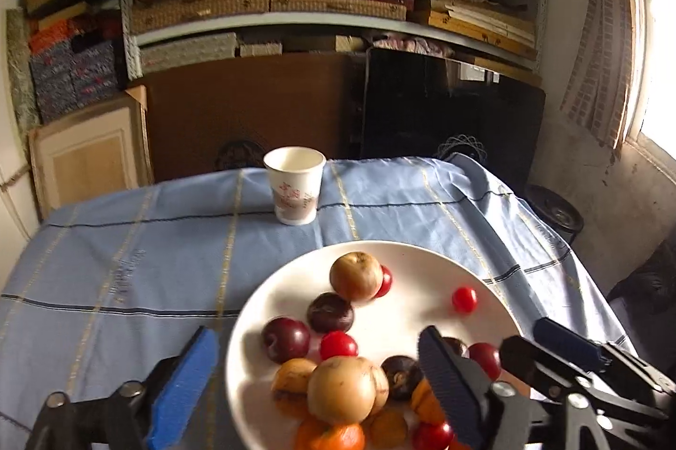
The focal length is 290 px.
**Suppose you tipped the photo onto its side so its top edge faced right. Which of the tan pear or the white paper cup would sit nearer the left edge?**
the tan pear

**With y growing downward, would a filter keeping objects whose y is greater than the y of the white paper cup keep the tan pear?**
yes

